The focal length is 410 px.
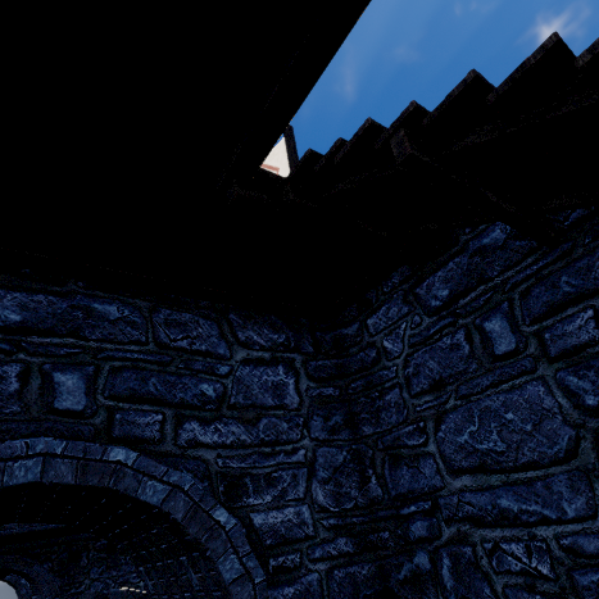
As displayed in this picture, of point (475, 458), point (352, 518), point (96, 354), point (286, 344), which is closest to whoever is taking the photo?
point (475, 458)

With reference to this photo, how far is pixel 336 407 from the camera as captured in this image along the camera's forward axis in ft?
14.9

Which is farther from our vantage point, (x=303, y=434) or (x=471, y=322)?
(x=303, y=434)

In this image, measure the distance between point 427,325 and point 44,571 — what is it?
43.9 feet

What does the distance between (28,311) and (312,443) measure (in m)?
2.75

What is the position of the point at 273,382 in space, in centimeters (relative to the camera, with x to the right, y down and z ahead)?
(-26, 90, 433)

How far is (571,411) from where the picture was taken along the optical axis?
8.91 feet

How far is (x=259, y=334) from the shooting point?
4558mm

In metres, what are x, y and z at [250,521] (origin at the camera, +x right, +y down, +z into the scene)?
(-0.42, 1.94, 3.47)

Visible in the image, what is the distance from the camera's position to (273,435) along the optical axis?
158 inches

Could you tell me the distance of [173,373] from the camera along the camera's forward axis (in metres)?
3.81

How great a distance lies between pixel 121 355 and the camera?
3.65m

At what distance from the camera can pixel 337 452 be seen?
4.27m

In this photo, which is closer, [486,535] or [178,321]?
[486,535]

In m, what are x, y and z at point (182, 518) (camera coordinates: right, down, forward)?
(-0.89, 1.70, 3.13)

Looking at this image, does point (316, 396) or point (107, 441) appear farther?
point (316, 396)

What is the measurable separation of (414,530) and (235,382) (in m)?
2.24

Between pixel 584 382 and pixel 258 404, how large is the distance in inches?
112

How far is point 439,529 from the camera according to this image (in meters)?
3.42

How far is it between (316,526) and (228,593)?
3.28 feet

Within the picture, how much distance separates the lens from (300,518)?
371cm

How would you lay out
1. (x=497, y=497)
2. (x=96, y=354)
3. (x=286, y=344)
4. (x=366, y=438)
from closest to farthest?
(x=497, y=497), (x=96, y=354), (x=366, y=438), (x=286, y=344)

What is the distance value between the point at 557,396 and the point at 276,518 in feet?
8.50
